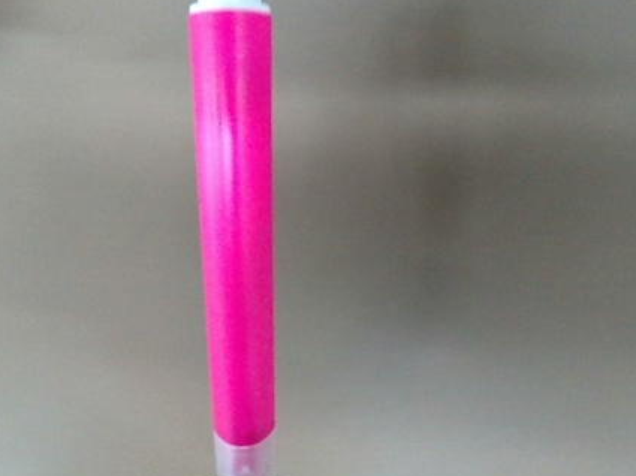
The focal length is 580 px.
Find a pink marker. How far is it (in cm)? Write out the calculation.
Position in the image: (235, 234)
Edges: (203, 270), (275, 267)
Size in pixels = √((275 - 203)² + (270 - 267)²) = 72 px
Real size ≈ 1.4 cm
Distance from the camera = focal length · real size / size in pixels = 580 · 1.4 / 72 = 11.3 cm
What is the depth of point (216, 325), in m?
0.120
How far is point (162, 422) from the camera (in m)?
0.359
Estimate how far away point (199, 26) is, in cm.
9.7
